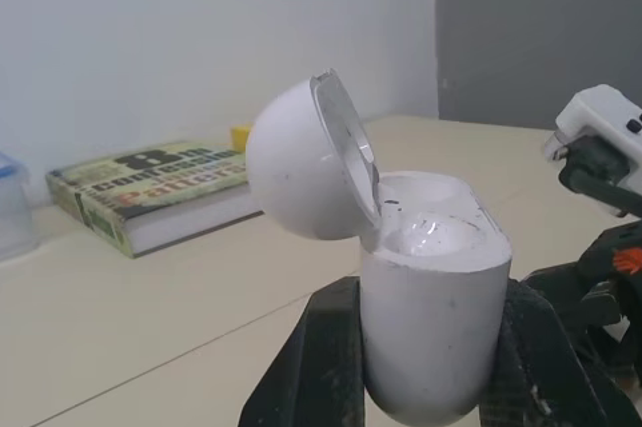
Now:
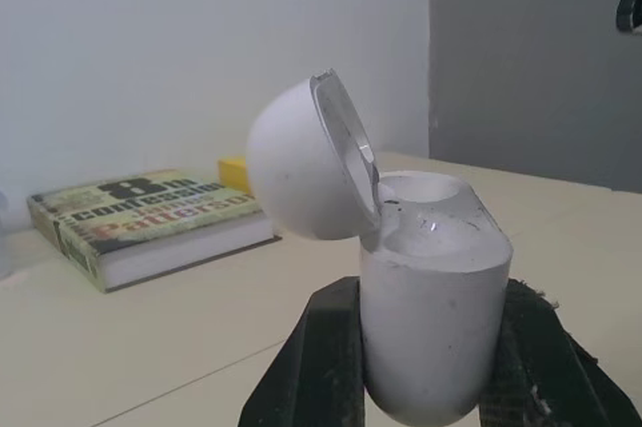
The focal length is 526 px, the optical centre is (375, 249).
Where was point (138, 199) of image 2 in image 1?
[155, 169]
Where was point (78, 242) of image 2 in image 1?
[101, 210]
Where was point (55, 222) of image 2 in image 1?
[76, 193]
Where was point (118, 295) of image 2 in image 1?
[144, 260]
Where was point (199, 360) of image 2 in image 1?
[234, 313]
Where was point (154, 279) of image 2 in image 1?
[179, 243]
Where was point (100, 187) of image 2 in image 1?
[116, 160]
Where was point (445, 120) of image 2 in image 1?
[453, 81]
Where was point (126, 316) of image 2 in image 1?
[156, 278]
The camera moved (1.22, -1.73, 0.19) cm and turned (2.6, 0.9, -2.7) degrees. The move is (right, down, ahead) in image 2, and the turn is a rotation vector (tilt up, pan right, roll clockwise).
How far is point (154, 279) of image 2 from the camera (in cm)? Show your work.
In image 1: (179, 243)
Lens distortion: small
Corrected for the turn = (179, 243) rotated by (-2.6, -0.9, 2.7) degrees = (169, 257)
Shift in y = 257 - 279 = -22 px
Pixels from centre = 257 - 249 = 8 px
Depth = (focal length * move down - pixels from centre * move ahead) / shift = (526 * (-1.73) - 8 * 0.19) / (-22) = (-909.98 - 1.52) / (-22) = -911.5 / (-22) = 41.4 cm
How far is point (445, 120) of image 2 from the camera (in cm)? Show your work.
In image 1: (453, 81)
Lens distortion: small
Corrected for the turn = (453, 81) rotated by (-2.6, -0.9, 2.7) degrees = (451, 111)
Shift in y = 111 - 120 = -9 px, too small to triangulate
Estimated depth ~ 87.9 cm
